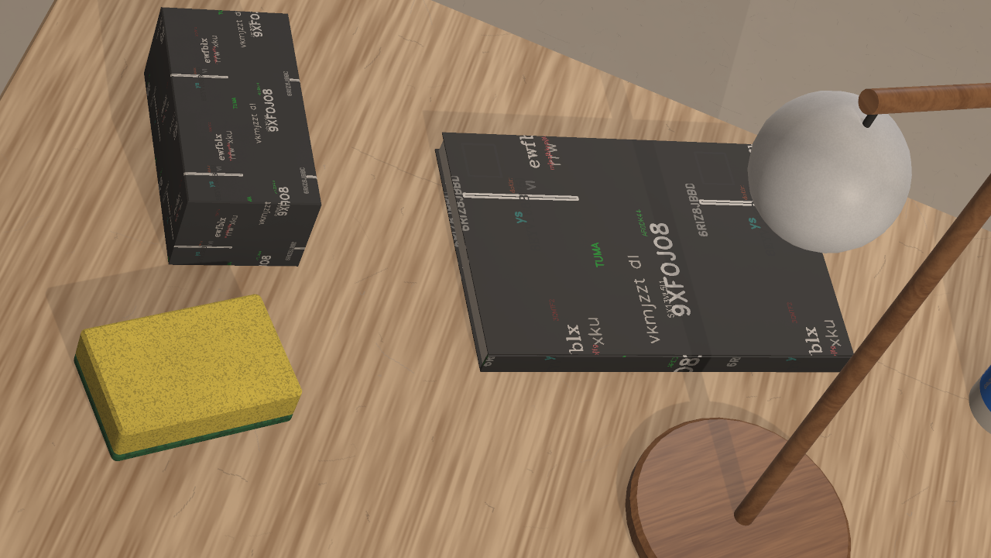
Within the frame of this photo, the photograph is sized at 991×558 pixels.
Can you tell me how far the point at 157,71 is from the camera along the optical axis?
4.284 feet

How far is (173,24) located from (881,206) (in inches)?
20.76

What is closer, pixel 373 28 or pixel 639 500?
pixel 639 500

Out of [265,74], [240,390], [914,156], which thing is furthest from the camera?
[914,156]

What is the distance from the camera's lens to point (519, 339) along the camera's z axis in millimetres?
1291

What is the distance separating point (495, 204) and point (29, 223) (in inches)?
10.75

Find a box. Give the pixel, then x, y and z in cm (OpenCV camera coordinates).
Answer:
[230,139], at (-14.7, -7.8, 125.7)

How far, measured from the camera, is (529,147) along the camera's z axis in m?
1.377

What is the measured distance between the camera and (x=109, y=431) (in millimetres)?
1183

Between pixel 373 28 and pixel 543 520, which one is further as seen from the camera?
pixel 373 28

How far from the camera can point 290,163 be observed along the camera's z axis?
1260 millimetres

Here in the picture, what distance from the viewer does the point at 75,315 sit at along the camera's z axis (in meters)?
1.235

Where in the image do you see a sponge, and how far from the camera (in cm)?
(186,376), 119.8 cm

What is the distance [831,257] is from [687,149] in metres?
0.114

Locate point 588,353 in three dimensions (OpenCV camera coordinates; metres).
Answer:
(0.053, 0.043, 1.300)

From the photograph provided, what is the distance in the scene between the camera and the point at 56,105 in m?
1.313

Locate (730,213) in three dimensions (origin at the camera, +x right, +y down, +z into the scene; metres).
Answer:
(0.145, -0.040, 1.394)

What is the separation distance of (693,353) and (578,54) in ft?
4.790

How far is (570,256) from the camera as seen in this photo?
4.387 ft
